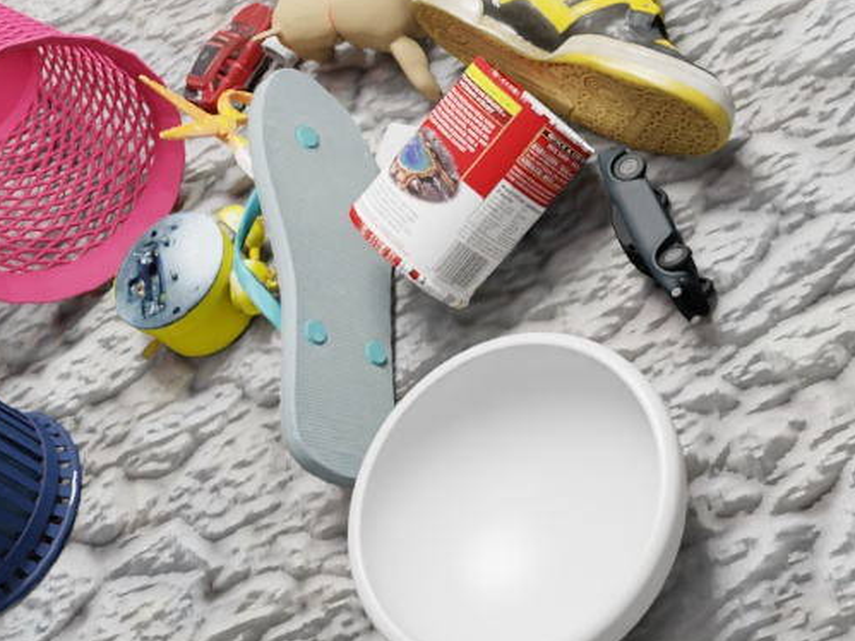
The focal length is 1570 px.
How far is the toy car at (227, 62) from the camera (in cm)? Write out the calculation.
Opposite edges: (270, 5), (200, 106)
True span parallel to the image plane ≈ 8.6 cm
Span in pixels = sqrt((270 - 200)^2 + (106 - 5)^2) = 123 px
Depth = focal length * true span / span in pixels = 1570 * 8.6 / 123 = 109.8 cm
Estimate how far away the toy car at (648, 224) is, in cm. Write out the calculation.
Opposite edges: (603, 148), (695, 320)
True span parallel to the image plane ≈ 10.6 cm
Span in pixels = sqrt((695 - 603)^2 + (320 - 148)^2) = 195 px
Depth = focal length * true span / span in pixels = 1570 * 10.6 / 195 = 85.3 cm
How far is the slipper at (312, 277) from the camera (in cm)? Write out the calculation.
Opposite edges: (296, 68), (346, 486)
True span parallel to the image plane ≈ 24.8 cm
Span in pixels = sqrt((346 - 296)^2 + (486 - 68)^2) = 421 px
Depth = focal length * true span / span in pixels = 1570 * 24.8 / 421 = 92.5 cm
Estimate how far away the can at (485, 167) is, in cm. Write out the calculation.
Opposite edges: (534, 97), (391, 265)
True span parallel to the image plane ≈ 12.5 cm
Span in pixels = sqrt((534 - 391)^2 + (265 - 97)^2) = 221 px
Depth = focal length * true span / span in pixels = 1570 * 12.5 / 221 = 88.8 cm
